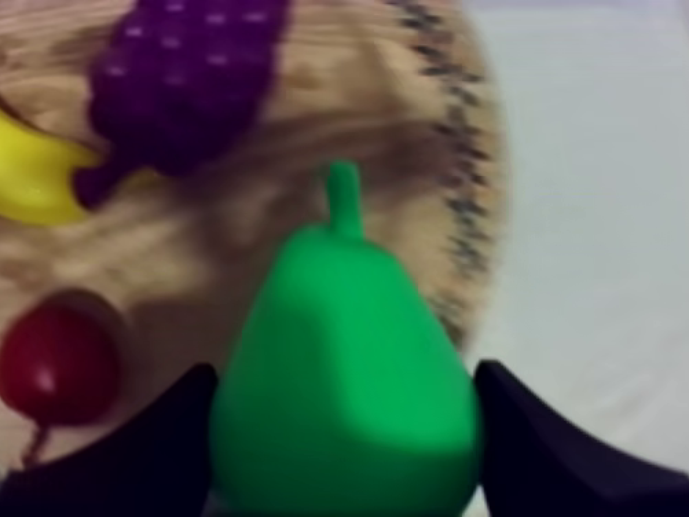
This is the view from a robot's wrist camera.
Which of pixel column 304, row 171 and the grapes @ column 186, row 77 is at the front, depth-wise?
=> Pretty sure it's the grapes @ column 186, row 77.
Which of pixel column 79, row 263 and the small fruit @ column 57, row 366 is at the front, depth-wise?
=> Pretty sure it's the small fruit @ column 57, row 366.
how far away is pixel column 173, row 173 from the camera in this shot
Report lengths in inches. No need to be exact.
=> 7 in or so.
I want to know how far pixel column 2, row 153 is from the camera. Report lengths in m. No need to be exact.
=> I'd say 0.15 m.
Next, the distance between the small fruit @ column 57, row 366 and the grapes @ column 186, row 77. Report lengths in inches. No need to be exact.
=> roughly 4 in
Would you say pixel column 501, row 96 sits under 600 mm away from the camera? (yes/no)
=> Yes.
